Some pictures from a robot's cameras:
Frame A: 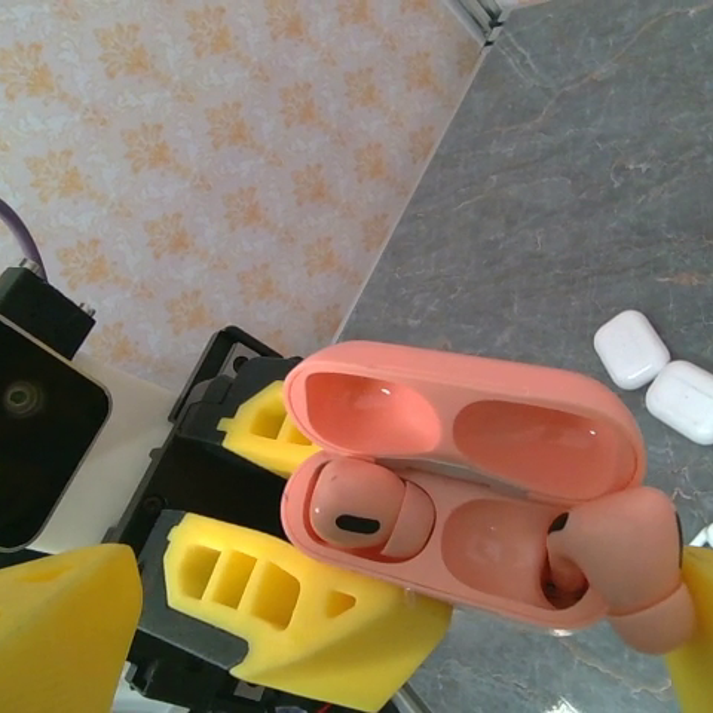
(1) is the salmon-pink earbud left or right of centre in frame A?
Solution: Right
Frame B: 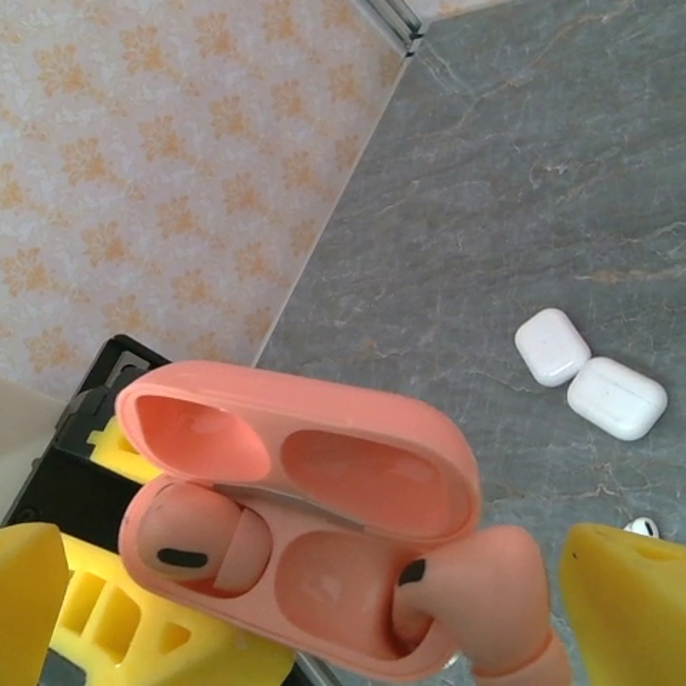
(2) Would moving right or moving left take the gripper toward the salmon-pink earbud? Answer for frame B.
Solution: Left
